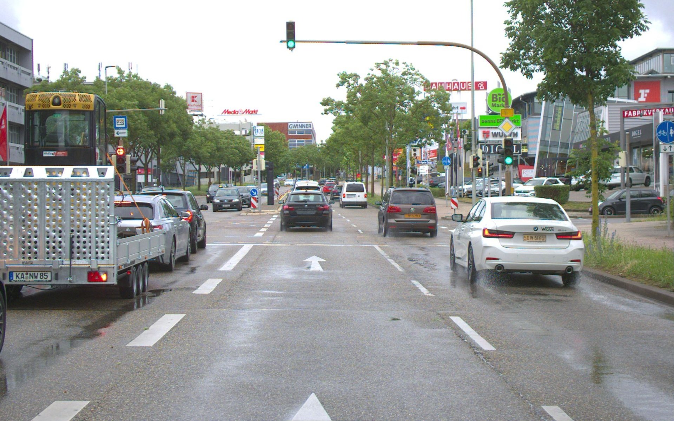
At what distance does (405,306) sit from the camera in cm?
1598

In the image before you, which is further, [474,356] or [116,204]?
[116,204]

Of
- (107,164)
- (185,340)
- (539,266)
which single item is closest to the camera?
(185,340)

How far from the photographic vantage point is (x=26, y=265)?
14.8 meters

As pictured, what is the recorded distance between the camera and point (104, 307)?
15059 millimetres

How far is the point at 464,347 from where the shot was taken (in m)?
11.7

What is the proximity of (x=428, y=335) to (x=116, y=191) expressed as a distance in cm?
444

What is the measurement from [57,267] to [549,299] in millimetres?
7046

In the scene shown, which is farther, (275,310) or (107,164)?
(107,164)

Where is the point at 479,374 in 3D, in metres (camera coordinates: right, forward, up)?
(1.22, 10.16, -1.41)

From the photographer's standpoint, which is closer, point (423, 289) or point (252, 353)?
point (252, 353)

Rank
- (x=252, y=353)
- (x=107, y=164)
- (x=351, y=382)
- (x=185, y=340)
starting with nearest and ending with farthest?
(x=351, y=382) < (x=252, y=353) < (x=185, y=340) < (x=107, y=164)

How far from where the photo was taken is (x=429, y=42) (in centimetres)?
3661

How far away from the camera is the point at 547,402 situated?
29.0 ft

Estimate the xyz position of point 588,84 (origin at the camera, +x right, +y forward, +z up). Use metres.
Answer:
(5.30, 25.09, 2.53)

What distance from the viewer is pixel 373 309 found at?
15.5m

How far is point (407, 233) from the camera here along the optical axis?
3826 centimetres

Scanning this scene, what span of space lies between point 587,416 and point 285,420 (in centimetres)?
206

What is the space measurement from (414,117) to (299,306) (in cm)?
6470

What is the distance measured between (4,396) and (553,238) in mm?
11317

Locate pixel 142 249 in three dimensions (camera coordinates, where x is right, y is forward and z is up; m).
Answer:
(-2.57, 16.08, -0.58)

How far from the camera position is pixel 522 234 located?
61.0 feet

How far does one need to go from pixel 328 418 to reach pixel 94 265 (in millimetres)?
7368
